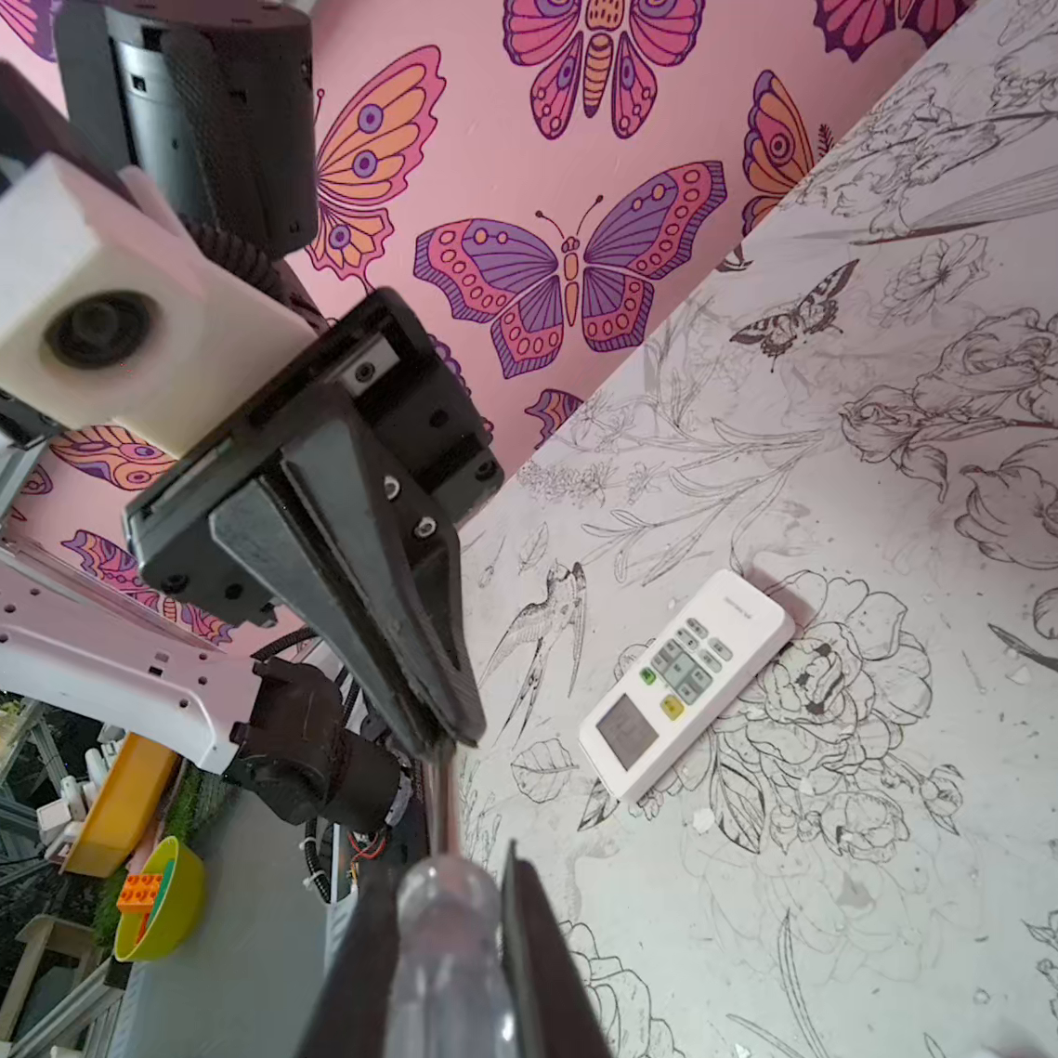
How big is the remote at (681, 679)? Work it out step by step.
Actual size: about 12.9 cm
Edges: (596, 768), (764, 594)
Apparent size = sqrt((764 - 596)^2 + (768 - 594)^2) = 242 px
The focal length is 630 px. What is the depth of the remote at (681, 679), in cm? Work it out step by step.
Distance from the camera = focal length * actual size / apparent size = 630 * 12.9 / 242 = 33.6 cm
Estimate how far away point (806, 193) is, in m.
0.51
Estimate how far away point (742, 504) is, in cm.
40.1
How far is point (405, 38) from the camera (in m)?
0.51
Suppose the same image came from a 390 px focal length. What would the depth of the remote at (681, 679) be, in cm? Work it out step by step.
Distance from the camera = focal length * actual size / apparent size = 390 * 12.9 / 242 = 20.8 cm
